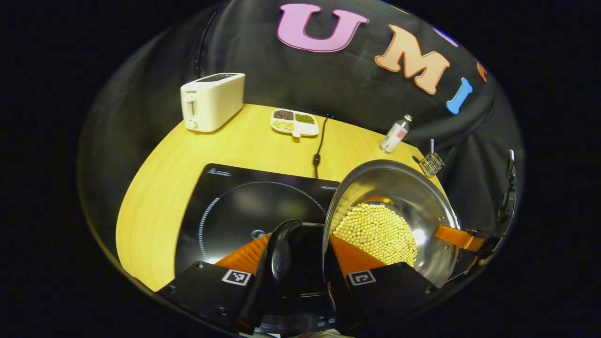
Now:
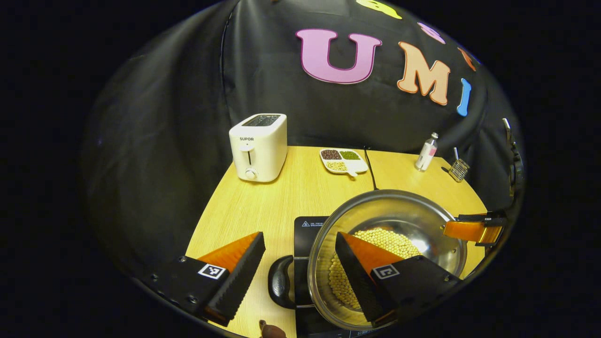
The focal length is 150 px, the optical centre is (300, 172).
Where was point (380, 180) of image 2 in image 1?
[328, 147]
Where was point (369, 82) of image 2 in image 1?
[343, 53]
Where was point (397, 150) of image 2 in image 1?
[365, 126]
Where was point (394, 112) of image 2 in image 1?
[367, 86]
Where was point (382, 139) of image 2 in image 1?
[349, 111]
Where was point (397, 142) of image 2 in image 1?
[367, 118]
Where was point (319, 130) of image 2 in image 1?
[282, 93]
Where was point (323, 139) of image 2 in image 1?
[289, 103]
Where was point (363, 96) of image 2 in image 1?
[334, 65]
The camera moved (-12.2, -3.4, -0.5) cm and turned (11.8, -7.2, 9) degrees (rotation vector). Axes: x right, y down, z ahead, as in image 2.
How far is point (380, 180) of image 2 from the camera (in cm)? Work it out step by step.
Same point in image 1: (328, 147)
Lens distortion: too large to triangulate
Depth by eye ≈ 40.7 cm
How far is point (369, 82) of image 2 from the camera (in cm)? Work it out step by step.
Same point in image 1: (343, 53)
Lens distortion: too large to triangulate
Depth by eye ≈ 40.6 cm
